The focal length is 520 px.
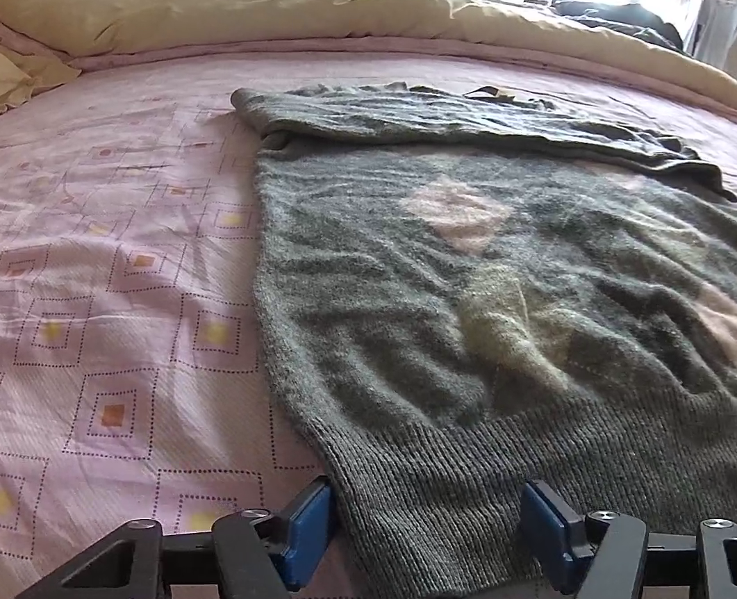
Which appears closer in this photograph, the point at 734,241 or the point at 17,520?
the point at 17,520

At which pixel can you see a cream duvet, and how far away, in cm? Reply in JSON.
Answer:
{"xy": [312, 12], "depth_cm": 78.7}

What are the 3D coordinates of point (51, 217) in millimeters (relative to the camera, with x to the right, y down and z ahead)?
(-202, -58, 282)

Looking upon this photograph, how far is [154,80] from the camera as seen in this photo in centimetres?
62.0

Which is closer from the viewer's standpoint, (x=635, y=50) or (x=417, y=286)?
(x=417, y=286)

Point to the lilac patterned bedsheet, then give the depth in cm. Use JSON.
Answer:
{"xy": [78, 338], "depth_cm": 19.9}

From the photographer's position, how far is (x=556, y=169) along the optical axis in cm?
36.1

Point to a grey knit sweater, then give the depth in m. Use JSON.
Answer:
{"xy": [506, 297], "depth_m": 0.222}

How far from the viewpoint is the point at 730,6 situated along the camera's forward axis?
1.741 metres

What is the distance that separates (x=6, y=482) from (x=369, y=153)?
0.295 metres

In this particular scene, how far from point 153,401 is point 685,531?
19.8cm

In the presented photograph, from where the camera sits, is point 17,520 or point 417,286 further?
point 417,286

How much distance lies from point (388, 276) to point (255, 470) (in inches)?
4.41

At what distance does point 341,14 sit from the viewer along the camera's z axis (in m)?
0.797

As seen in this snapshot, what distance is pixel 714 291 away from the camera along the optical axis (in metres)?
0.255

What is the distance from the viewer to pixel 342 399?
178 millimetres

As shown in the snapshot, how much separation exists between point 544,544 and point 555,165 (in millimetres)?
321

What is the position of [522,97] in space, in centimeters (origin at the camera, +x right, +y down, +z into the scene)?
(18.1, -25.5, 58.6)

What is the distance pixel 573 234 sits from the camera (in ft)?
0.927

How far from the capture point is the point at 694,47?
192.6cm
